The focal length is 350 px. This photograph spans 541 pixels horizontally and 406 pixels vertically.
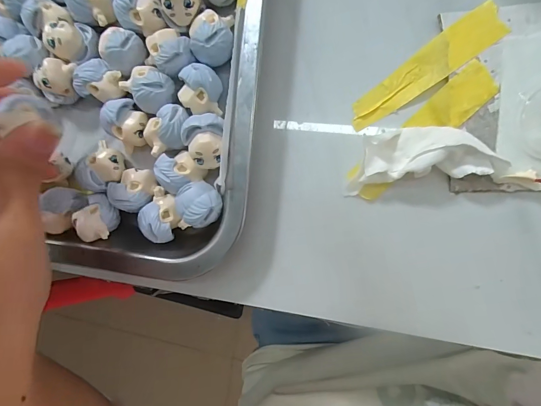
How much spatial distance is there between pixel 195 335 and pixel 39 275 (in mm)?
1244

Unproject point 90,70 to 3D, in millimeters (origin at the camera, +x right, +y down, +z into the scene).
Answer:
(-98, -72, 196)

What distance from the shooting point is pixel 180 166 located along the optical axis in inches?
7.41

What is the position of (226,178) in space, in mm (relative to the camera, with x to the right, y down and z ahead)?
(-22, -12, 179)

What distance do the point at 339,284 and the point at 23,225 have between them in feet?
0.48

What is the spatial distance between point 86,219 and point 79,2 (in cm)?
12.1

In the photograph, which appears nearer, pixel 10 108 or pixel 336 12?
pixel 10 108

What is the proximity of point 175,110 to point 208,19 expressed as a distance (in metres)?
0.05

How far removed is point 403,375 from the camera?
25.6 cm

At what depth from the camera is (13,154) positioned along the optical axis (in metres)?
0.15

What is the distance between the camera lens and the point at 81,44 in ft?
0.67

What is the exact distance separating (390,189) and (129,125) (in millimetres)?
144

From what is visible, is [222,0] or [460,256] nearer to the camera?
[460,256]

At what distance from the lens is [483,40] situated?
166 mm

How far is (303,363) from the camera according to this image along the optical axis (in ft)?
1.01

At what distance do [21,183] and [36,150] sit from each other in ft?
0.06

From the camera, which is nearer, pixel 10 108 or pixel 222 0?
pixel 10 108

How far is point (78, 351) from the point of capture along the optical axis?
106.8 centimetres

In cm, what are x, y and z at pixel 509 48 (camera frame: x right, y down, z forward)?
(11.3, -7.3, 16.2)

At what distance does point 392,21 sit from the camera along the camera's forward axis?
7.12 inches

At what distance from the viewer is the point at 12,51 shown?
200 mm
